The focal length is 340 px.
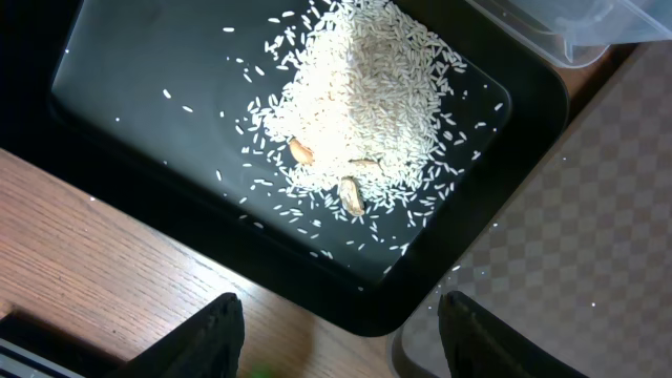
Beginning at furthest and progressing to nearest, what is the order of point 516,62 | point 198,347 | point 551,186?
point 551,186 → point 516,62 → point 198,347

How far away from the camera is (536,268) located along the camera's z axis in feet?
0.803

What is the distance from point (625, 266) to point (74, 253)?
15.62 inches

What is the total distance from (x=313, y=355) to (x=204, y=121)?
0.195m

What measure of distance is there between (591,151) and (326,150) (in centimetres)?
17.3

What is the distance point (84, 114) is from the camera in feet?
0.682

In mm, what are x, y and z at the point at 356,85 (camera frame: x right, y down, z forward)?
(11, -62, 202)

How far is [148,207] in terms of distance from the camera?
0.199m

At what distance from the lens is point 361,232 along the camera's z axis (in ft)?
0.770

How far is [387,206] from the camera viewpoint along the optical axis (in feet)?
0.752

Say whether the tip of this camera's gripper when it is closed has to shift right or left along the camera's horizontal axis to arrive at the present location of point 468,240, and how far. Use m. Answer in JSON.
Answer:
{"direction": "right", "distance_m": 0.078}

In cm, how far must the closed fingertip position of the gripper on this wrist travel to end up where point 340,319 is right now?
12.9

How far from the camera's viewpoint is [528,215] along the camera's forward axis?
0.233m

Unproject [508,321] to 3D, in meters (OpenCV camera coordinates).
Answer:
(0.130, 0.101, 0.259)

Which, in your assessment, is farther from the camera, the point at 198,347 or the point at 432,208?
the point at 432,208

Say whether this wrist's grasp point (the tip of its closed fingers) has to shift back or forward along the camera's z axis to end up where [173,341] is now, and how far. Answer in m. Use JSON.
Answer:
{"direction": "back", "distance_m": 0.030}

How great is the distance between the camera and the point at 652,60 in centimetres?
20.4

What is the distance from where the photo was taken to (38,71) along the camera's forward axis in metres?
0.193

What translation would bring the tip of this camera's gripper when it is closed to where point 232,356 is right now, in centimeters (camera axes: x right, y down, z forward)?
(-2.6, 0.9, -0.8)

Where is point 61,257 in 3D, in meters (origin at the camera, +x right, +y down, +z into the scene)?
(-0.198, 0.049, 0.241)

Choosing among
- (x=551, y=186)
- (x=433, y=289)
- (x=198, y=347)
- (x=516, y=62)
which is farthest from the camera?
(x=551, y=186)

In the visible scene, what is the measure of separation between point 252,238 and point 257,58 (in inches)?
4.53

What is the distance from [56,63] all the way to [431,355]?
1.058 ft

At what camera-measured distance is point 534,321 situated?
10.18 inches

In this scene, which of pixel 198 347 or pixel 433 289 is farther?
pixel 433 289

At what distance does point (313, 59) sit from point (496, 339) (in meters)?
0.176
